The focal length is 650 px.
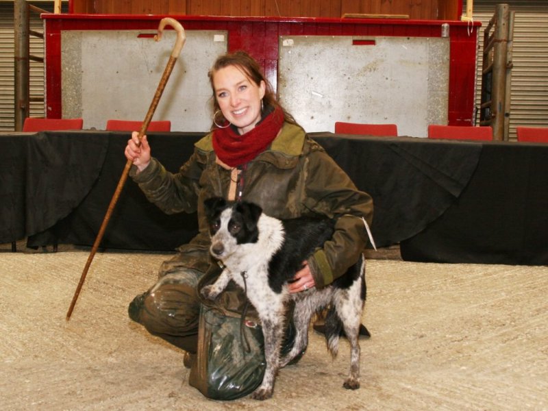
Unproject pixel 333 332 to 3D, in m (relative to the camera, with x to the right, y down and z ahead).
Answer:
(0.26, 0.55, 2.79)

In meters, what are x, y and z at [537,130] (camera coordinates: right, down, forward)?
(2.48, -0.71, 6.07)

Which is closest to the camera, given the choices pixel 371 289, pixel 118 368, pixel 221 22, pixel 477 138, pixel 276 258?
pixel 276 258

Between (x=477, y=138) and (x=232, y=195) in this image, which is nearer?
(x=232, y=195)

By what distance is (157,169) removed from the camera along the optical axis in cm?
281

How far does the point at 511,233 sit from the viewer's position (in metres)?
5.04

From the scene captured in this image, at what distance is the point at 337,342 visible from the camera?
2.83 m

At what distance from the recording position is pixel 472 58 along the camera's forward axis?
8.12m

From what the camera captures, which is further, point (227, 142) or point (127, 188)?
point (127, 188)

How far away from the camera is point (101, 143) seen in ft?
16.8

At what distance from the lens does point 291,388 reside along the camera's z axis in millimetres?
2674

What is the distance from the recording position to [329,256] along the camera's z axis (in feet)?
8.05

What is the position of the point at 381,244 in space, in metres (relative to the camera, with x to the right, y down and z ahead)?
(0.85, 0.31, 5.11)

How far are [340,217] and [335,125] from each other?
375 cm

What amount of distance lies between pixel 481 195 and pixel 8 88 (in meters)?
12.9

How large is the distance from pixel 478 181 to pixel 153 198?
3.01 metres

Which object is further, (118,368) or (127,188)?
(127,188)

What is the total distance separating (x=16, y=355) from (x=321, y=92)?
233 inches

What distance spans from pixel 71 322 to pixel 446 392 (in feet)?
6.76

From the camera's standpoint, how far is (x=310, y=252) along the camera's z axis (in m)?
2.55

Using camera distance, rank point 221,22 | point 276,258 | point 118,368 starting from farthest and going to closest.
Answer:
point 221,22 → point 118,368 → point 276,258

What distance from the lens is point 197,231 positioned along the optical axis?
514 cm

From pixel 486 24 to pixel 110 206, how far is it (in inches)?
492
